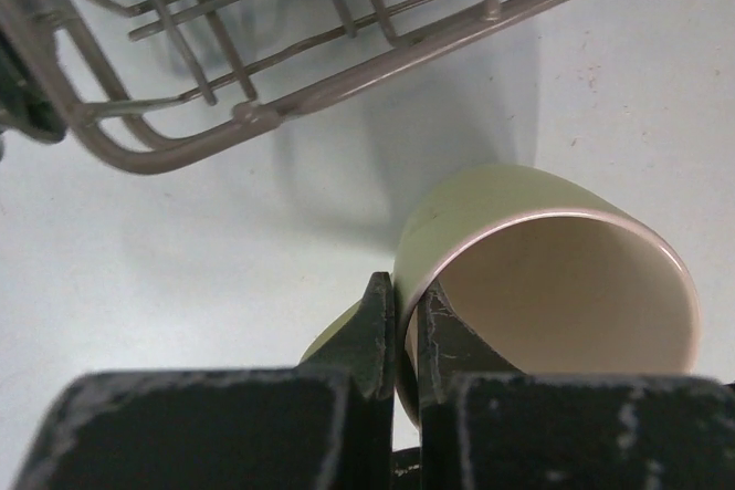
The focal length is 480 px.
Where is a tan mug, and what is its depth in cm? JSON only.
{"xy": [568, 285], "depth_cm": 17.5}
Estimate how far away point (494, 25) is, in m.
0.107
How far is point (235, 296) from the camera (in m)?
0.203
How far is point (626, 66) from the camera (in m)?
0.225
